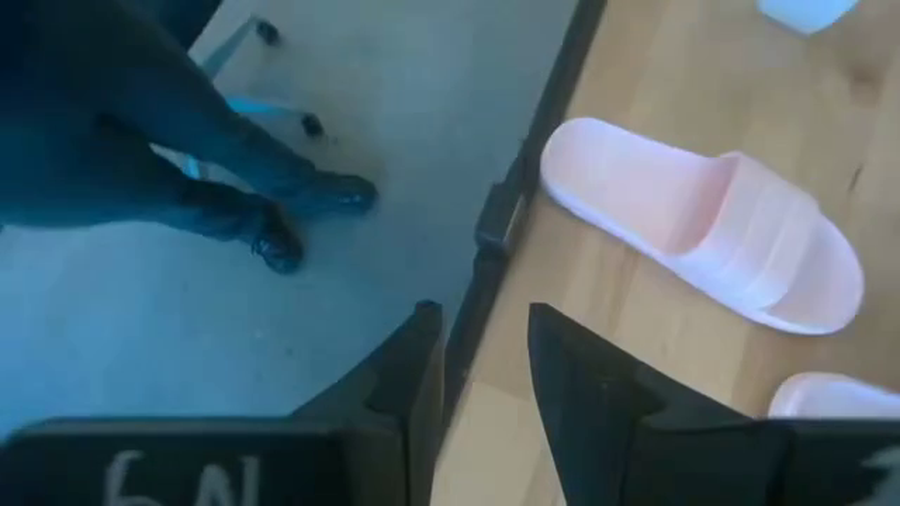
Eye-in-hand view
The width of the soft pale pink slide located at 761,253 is 95 millimetres.
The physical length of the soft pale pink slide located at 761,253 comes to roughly 263 millimetres.
